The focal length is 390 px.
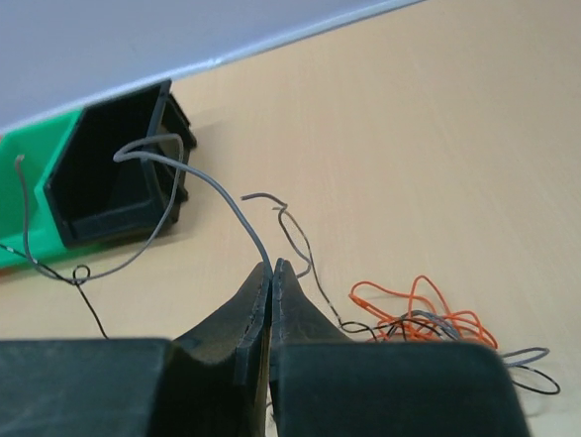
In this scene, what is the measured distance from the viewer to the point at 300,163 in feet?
1.330

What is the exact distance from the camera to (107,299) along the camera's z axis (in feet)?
1.221

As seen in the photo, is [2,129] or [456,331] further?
[2,129]

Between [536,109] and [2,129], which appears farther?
[2,129]

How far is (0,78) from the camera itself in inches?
25.66

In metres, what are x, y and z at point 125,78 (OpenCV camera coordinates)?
(-0.282, -0.238, 0.661)

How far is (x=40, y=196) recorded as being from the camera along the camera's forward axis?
387 millimetres

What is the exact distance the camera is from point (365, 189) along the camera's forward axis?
0.355 m

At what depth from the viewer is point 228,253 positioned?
36.0 cm

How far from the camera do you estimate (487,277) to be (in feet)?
0.888

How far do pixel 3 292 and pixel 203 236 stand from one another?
24.7 centimetres

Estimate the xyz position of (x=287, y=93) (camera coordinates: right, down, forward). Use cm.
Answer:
(-0.4, -15.8, 49.5)

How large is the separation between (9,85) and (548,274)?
0.814m

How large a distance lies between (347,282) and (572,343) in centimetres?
14.5

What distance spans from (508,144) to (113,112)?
0.429 metres

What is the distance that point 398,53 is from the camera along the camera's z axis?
1.554 ft

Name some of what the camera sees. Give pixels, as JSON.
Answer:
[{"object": "grey wire", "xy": [240, 217]}]

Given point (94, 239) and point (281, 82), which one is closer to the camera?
point (94, 239)
